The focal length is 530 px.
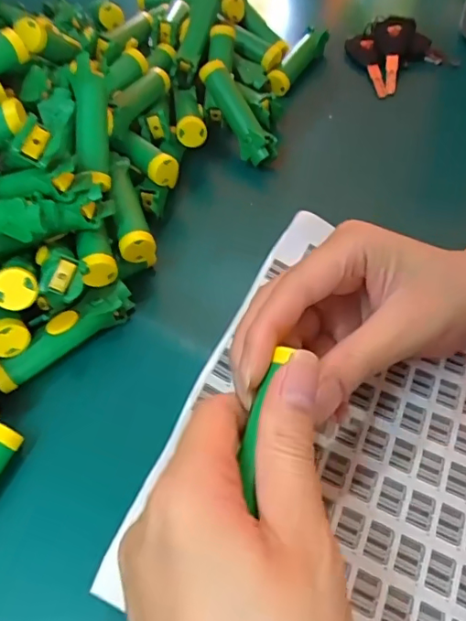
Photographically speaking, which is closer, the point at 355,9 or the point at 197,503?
the point at 197,503

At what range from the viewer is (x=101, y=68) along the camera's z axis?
1.019ft

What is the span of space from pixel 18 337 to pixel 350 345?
0.164 meters

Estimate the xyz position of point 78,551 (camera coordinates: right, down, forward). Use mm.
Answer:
(-76, 118, 276)

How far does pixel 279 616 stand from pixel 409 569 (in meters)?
0.110

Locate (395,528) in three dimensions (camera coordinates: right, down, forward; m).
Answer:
(0.069, 0.091, 0.233)

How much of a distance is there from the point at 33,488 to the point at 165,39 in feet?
1.088

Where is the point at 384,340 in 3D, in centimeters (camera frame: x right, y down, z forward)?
(6.1, 1.2, 21.5)

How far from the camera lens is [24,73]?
316mm

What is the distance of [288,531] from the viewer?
0.505 feet

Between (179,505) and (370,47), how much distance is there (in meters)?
0.413

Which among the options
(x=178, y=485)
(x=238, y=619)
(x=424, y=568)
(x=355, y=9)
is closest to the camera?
(x=238, y=619)

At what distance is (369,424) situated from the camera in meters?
0.257

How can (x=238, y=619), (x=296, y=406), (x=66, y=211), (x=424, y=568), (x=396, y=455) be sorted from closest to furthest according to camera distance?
(x=238, y=619), (x=296, y=406), (x=424, y=568), (x=396, y=455), (x=66, y=211)

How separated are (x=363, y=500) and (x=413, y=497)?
2.3 cm

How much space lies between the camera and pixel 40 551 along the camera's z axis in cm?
26.8

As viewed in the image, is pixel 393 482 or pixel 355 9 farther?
pixel 355 9

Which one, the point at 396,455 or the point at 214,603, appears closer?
the point at 214,603

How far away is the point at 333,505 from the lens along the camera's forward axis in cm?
23.7

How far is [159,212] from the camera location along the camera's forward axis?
34.2 centimetres

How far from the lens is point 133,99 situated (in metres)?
0.358

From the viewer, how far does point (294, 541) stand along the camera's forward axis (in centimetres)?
15.2

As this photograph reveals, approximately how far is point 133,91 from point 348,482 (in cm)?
28.2
